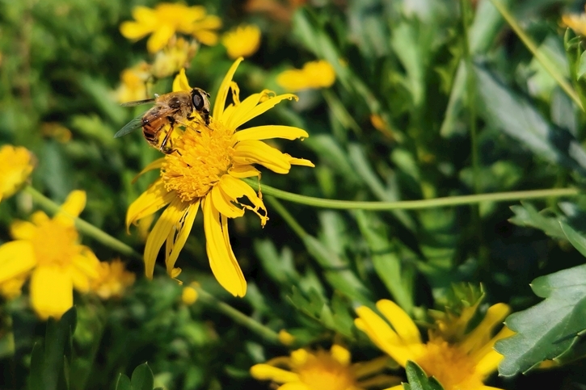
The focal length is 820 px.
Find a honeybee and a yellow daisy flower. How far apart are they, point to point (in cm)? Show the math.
Honeybee: pixel (167, 115), depth ≈ 15.5 cm
Yellow daisy flower: pixel (212, 180), depth ≈ 13.7 cm
Difference in the image plane ≈ 1.5 cm
Depth difference = 15.5 − 13.7 = 1.8 cm
Straight-line distance = √(difference in the image plane² + depth difference²) = √(1.5² + 1.8²) = 2.3 cm
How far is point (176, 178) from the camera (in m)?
0.139
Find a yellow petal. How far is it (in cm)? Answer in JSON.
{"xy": [221, 251], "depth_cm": 13.1}
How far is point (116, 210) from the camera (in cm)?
20.1
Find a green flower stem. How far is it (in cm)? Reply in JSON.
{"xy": [413, 203], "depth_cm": 13.5}
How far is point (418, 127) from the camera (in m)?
0.179
